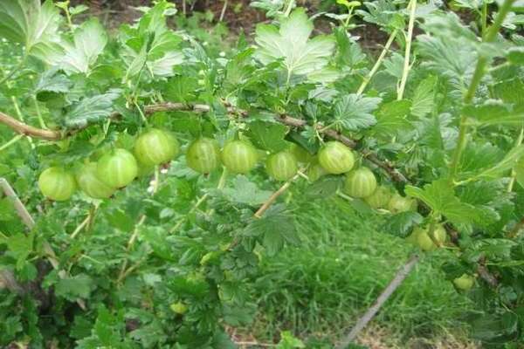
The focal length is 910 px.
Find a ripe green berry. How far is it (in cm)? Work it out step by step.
Location: (156, 147)
Edges: (134, 150), (177, 144)
Span in the image = √((177 - 134)² + (150 - 144)²) = 43 px
True span ≈ 2.1 cm
Distance from the camera = focal length × true span / span in the image = 910 × 2.1 / 43 = 44.4 cm
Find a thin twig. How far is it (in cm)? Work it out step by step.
Location: (376, 63)
Edges: (358, 94), (396, 30)
Span in the image = √((396 - 358)² + (94 - 30)²) = 74 px
True span ≈ 4.4 cm
Distance from the camera = focal length × true span / span in the image = 910 × 4.4 / 74 = 54.1 cm
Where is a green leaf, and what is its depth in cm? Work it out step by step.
Location: (293, 44)
Edges: (256, 35), (332, 54)
Span in the image = √((332 - 256)² + (54 - 35)²) = 78 px
True span ≈ 3.9 cm
Distance from the camera = focal length × true span / span in the image = 910 × 3.9 / 78 = 45.5 cm
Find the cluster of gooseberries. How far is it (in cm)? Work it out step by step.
Location: (234, 163)
Edges: (45, 170), (444, 229)
Span in the image = √((444 - 45)² + (229 - 170)²) = 403 px
True span ≈ 20.2 cm
Distance from the camera = focal length × true span / span in the image = 910 × 20.2 / 403 = 45.6 cm
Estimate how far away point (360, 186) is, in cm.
47.5
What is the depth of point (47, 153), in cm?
44.8
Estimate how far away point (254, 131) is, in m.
0.459
